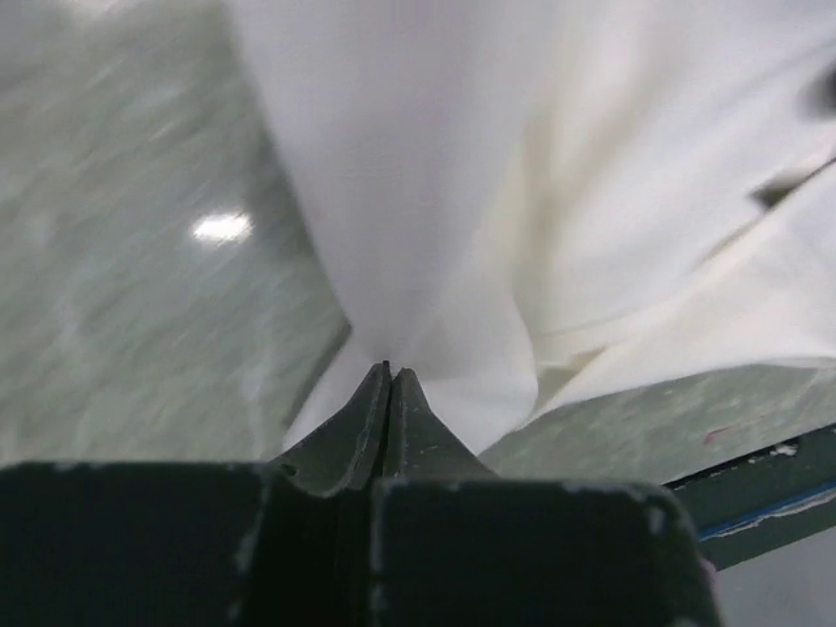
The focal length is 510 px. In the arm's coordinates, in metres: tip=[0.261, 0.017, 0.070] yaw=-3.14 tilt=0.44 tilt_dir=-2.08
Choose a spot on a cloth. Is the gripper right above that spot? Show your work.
Cloth: pixel (527, 179)
Where the gripper would land: (368, 289)
Gap right in the picture ≈ 0.060 m
Gap up in the picture ≈ 0.041 m
Picture right, in the arm's axes = (cos(yaw), sin(yaw)) = (cos(-3.14), sin(-3.14)) = (-1.000, -0.002)
Picture up, in the arm's axes = (-sin(yaw), cos(yaw)) = (0.002, -1.000)
Move = gap right × picture right + gap up × picture up = 0.060 × (-1.000, -0.002) + 0.041 × (0.002, -1.000) = (-0.060, -0.041) m
Target = tip + move = (0.261, 0.017) + (-0.060, -0.041) = (0.201, -0.024) m
Distance to move = √((-0.060)² + (-0.041)²) = 0.073 m
Lined up (within 0.02 m)? 0.073 ≥ 0.02, so no
